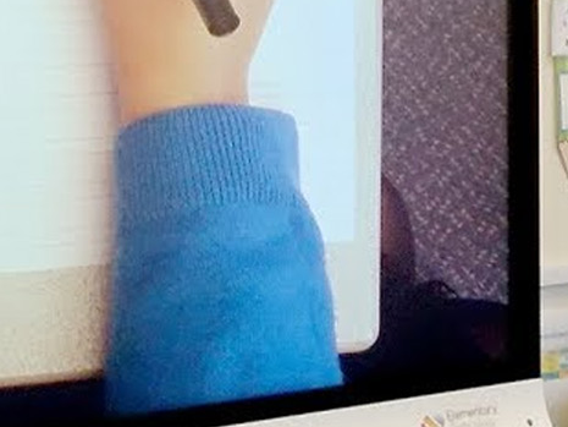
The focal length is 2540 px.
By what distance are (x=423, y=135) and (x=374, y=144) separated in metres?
0.07

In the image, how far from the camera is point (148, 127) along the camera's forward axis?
2890mm

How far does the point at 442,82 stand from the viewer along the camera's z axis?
3.11m

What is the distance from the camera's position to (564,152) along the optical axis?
3305mm

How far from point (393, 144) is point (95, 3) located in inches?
17.4

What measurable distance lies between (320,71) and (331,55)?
2 centimetres

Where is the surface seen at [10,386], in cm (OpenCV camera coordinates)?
(-30, 19, 282)

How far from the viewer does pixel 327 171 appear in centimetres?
304

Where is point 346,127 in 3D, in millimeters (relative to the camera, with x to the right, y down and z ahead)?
(75, -102, 3044)

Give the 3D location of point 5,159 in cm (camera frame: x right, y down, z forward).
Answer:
(-30, -6, 279)

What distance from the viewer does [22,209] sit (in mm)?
2810

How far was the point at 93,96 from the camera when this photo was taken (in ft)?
9.35

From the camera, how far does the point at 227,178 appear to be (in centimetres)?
295

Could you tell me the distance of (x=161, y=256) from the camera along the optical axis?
9.54ft

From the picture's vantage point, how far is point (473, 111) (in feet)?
10.3

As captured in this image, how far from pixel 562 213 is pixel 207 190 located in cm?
60

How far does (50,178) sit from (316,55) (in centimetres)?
38

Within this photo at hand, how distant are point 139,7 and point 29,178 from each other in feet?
0.78
